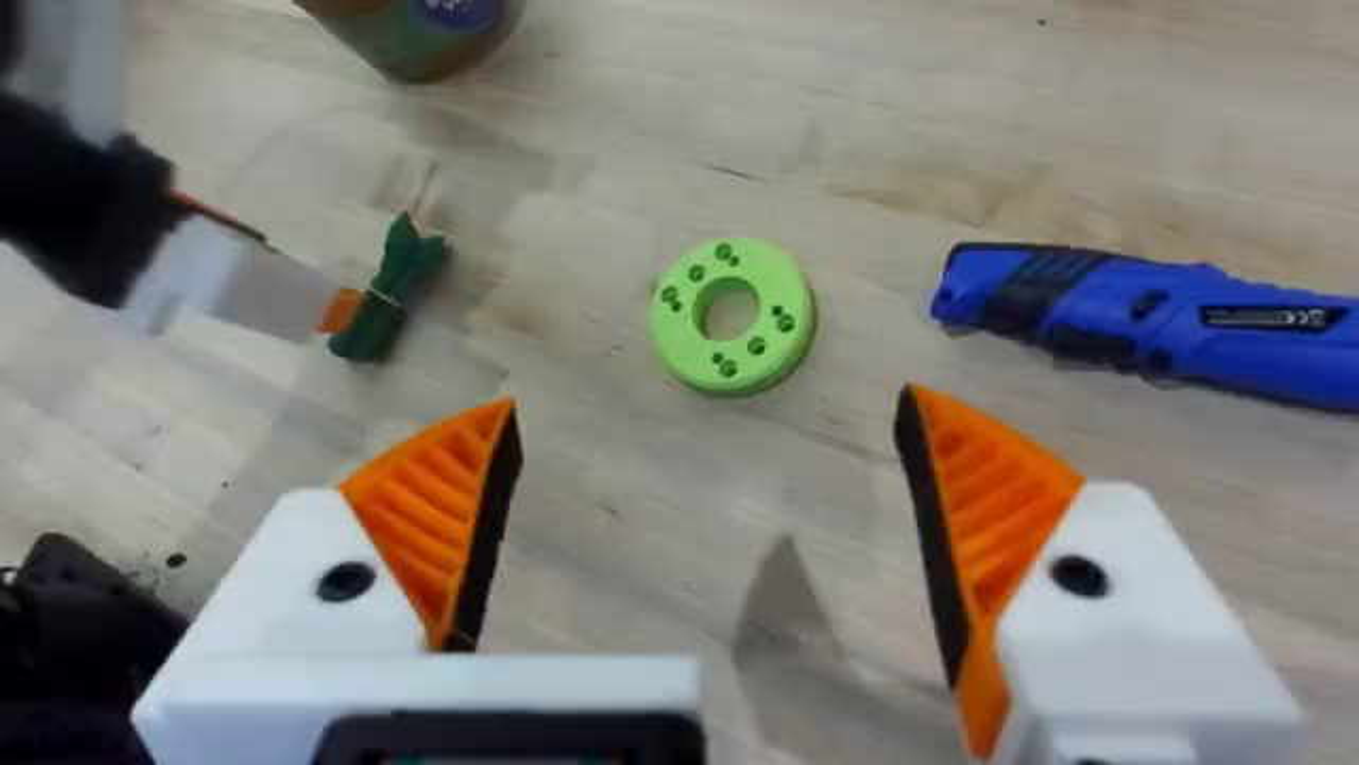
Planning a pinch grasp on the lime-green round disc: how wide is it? 9.0 centimetres
